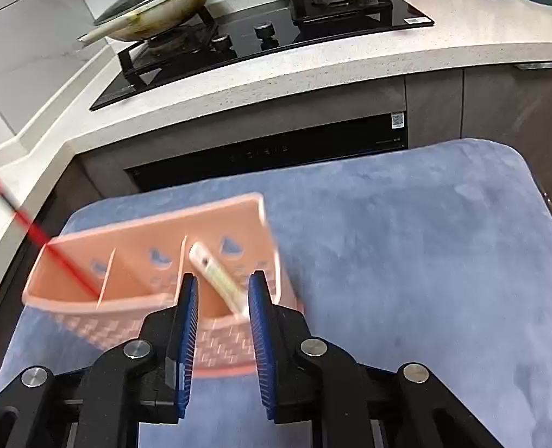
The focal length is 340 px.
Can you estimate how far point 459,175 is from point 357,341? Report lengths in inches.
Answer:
8.8
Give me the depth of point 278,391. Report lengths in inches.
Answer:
2.8
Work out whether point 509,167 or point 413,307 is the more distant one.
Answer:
point 509,167
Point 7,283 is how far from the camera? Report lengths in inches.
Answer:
16.7
